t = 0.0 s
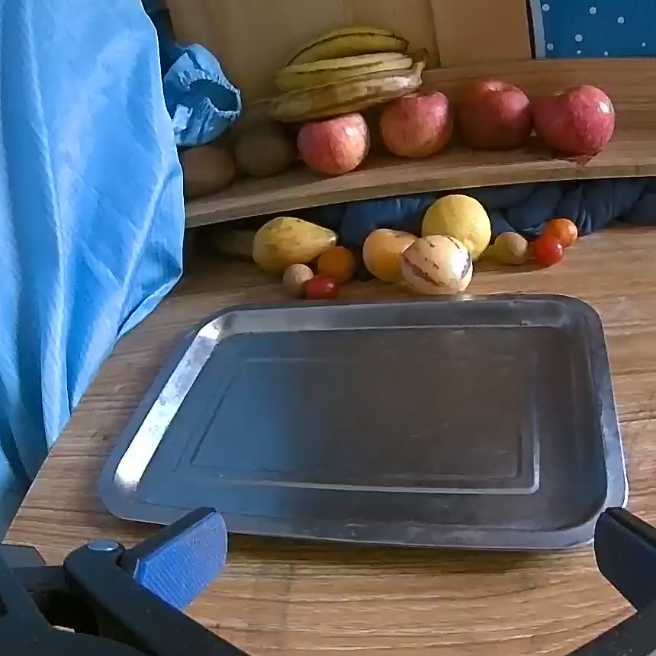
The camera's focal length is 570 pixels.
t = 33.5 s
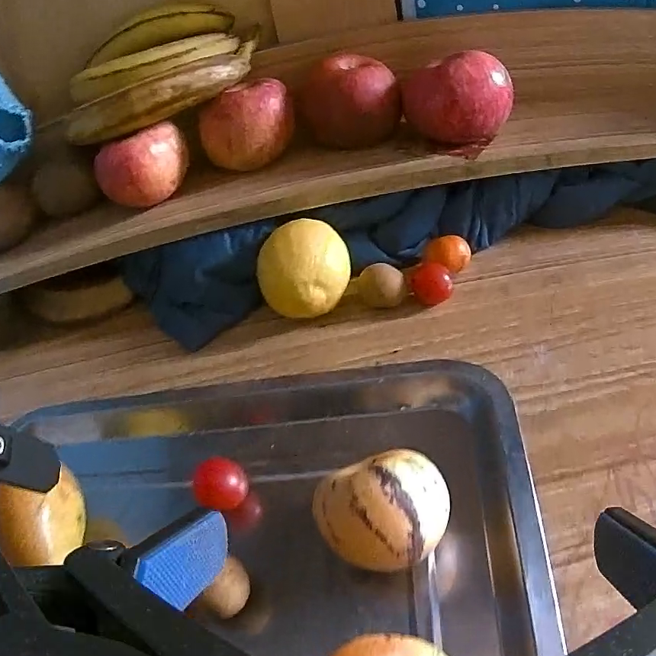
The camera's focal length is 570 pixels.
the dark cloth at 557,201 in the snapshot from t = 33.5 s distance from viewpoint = 37.5 centimetres
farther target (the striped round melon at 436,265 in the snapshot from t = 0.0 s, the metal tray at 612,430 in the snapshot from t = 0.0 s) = the striped round melon
